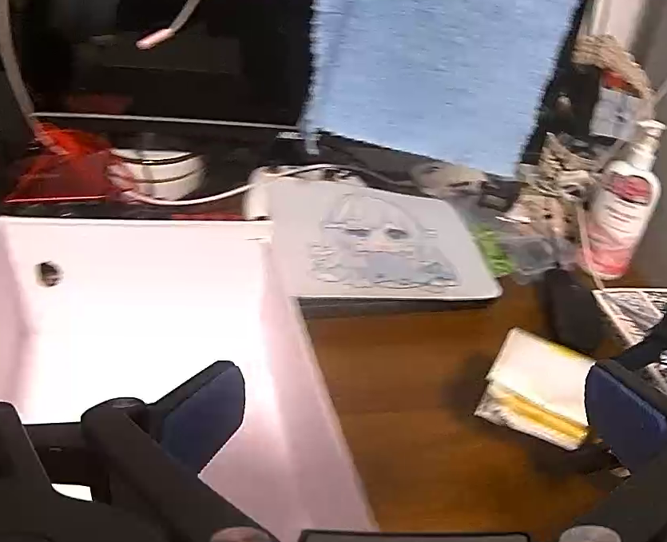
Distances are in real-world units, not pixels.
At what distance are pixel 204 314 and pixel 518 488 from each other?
27.1cm

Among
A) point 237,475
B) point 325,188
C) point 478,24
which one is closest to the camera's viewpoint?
point 237,475

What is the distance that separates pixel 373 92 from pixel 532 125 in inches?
7.91

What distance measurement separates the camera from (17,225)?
0.383 meters

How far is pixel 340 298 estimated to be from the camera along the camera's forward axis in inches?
20.18

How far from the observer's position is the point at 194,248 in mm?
425

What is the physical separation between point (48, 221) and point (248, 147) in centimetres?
30.4

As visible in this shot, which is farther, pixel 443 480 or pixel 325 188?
pixel 325 188

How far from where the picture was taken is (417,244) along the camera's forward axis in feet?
1.931

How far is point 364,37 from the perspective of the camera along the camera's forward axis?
1.809 ft

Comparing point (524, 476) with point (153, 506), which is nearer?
point (153, 506)

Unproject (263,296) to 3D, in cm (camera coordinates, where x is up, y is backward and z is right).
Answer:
(-2.0, -44.6, -5.3)

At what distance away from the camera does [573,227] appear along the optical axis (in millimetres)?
724

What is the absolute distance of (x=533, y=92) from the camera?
62.4 centimetres

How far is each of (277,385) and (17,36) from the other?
399 mm

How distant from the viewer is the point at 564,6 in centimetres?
57.2

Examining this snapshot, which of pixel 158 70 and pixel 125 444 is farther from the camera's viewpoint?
pixel 158 70

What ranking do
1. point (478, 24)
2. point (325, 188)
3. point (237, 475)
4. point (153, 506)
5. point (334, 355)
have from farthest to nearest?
1. point (325, 188)
2. point (478, 24)
3. point (334, 355)
4. point (237, 475)
5. point (153, 506)

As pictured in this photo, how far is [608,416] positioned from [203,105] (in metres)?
0.527

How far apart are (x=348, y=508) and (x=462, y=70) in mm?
477

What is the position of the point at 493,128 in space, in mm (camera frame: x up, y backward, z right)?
(161, -642, 179)

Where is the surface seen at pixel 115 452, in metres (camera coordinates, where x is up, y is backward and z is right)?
(-0.027, -0.083, -0.033)

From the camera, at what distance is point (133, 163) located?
1.971 ft
